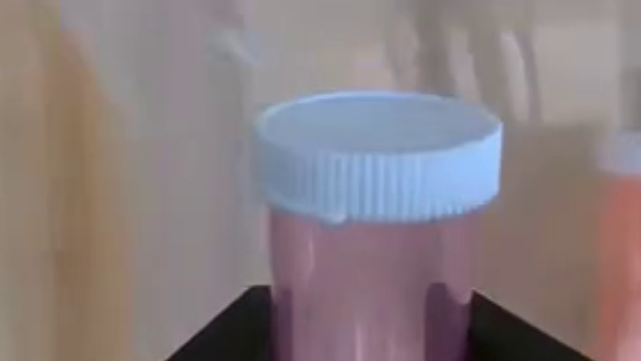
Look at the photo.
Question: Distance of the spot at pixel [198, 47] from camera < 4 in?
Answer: No.

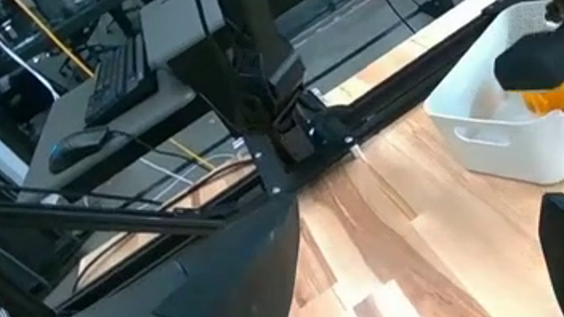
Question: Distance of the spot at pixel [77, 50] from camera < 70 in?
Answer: No.

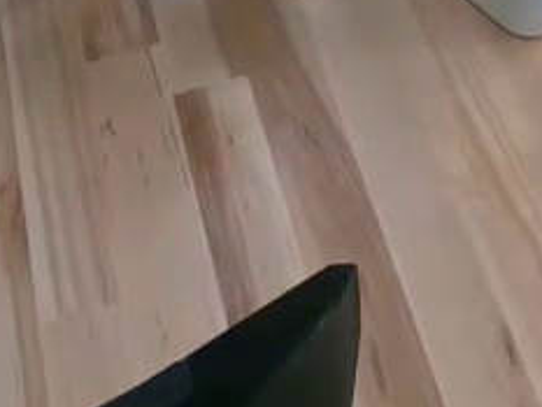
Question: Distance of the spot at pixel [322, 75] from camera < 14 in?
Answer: No.

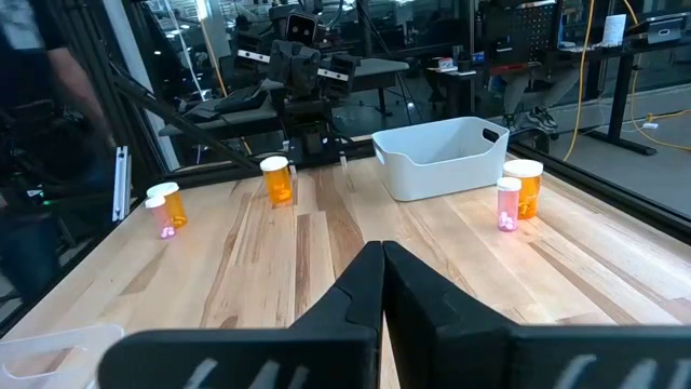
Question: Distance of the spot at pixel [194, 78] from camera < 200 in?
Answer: Yes.

